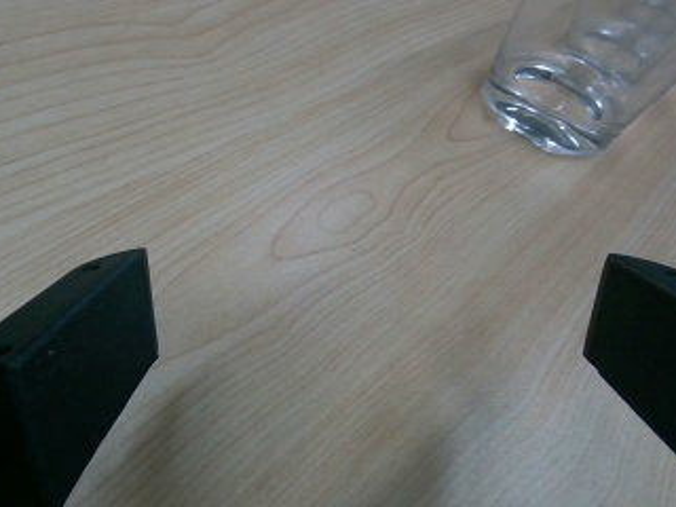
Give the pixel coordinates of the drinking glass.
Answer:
[609, 74]

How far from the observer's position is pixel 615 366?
0.087 meters

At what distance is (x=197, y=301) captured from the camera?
0.405ft

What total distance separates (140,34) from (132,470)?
0.169 meters

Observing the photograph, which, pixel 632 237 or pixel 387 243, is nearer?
pixel 387 243

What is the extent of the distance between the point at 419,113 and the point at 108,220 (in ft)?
0.434

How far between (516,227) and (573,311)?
0.036 m

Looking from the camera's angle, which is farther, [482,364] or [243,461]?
[482,364]

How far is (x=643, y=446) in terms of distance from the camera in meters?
0.128

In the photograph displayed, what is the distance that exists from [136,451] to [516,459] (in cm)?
9.2

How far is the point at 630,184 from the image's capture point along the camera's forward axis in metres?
0.203

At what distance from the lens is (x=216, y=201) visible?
0.145m

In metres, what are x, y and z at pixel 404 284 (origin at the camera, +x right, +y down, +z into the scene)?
(0.020, 0.009, 0.143)

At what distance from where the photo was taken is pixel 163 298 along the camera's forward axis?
12.2 centimetres

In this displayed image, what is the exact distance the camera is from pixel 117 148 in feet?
0.488

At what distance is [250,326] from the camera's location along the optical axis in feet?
0.403

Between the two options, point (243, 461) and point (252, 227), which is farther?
point (252, 227)

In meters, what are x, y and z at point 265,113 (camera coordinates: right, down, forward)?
(-0.028, -0.054, 0.176)
